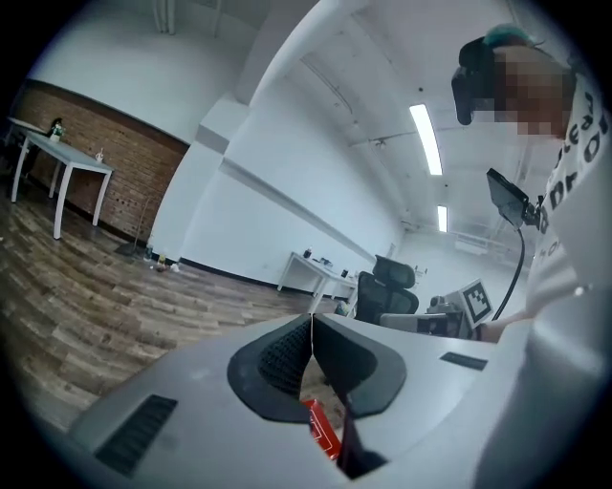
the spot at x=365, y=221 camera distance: 3.25 meters.
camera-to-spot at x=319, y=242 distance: 2.79 meters.
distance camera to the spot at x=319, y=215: 2.49 meters.
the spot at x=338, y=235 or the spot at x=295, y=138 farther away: The spot at x=338, y=235.
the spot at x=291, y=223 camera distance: 2.35 meters.
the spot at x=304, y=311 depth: 2.12 meters.
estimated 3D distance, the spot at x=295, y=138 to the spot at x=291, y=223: 1.33 meters.
